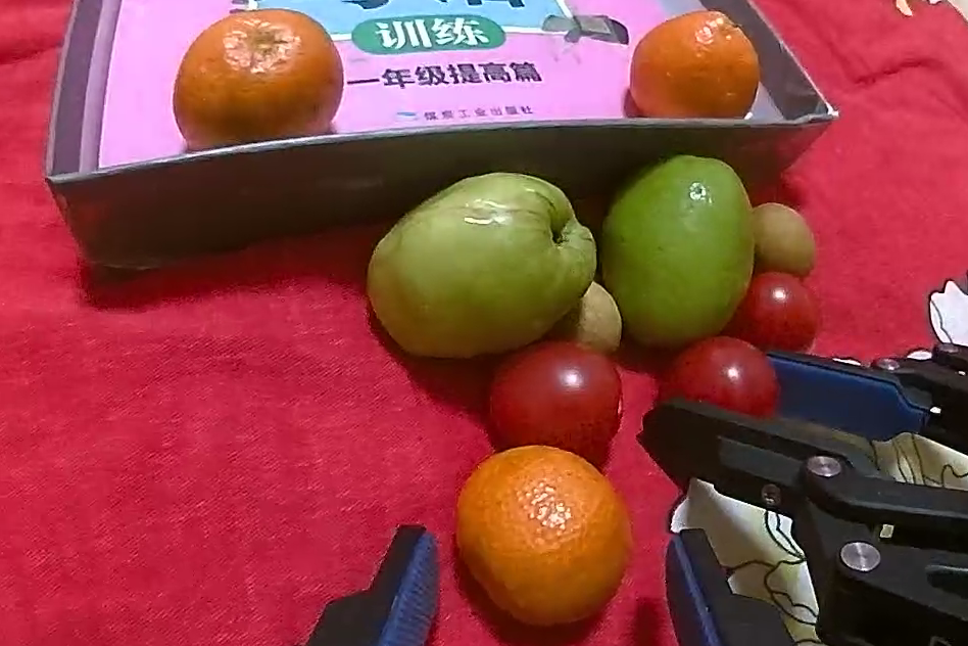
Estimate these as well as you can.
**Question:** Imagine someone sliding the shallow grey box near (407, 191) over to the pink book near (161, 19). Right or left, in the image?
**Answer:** left

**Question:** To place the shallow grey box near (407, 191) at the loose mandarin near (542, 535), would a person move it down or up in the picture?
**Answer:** down

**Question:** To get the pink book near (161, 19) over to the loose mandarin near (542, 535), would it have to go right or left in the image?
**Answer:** right

